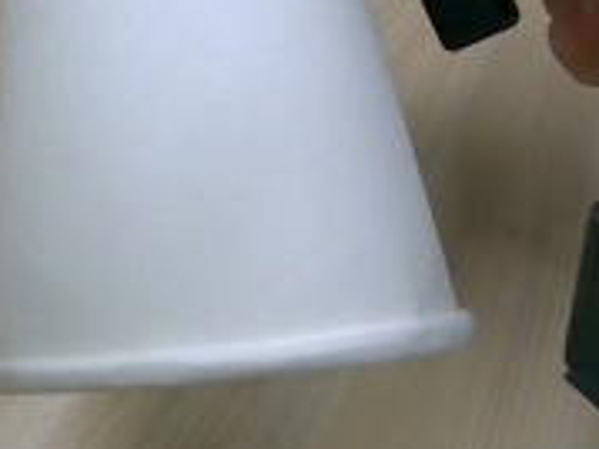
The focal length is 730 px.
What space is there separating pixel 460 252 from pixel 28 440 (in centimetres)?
13.0

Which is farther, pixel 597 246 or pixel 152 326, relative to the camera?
pixel 597 246

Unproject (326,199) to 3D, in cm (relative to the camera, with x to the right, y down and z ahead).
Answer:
(0.3, -0.3, 8.0)

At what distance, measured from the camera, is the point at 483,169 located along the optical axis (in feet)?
0.818

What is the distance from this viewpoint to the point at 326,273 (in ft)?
0.255

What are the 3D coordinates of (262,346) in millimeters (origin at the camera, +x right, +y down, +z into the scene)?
(-4, 12, 73)

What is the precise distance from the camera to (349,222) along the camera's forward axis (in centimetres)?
8.1

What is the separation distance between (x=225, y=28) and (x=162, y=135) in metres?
0.014

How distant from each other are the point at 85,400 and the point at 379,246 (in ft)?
0.358

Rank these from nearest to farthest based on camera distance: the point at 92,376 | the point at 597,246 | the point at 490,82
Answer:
the point at 92,376, the point at 597,246, the point at 490,82

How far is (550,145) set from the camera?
0.864 ft

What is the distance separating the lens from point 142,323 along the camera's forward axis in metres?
0.075

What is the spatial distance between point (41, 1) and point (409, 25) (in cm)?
24.1

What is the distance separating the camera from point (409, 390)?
0.186 metres

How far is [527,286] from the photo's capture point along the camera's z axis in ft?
0.712

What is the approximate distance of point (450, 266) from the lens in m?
0.218

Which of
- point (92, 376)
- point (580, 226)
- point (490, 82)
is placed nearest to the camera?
point (92, 376)

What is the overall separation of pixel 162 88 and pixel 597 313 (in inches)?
2.39

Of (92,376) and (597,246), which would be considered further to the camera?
(597,246)

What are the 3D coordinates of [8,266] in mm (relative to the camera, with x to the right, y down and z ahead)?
(-35, 5, 84)

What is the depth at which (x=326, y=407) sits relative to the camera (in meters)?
0.178

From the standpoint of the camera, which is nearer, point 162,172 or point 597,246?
point 162,172
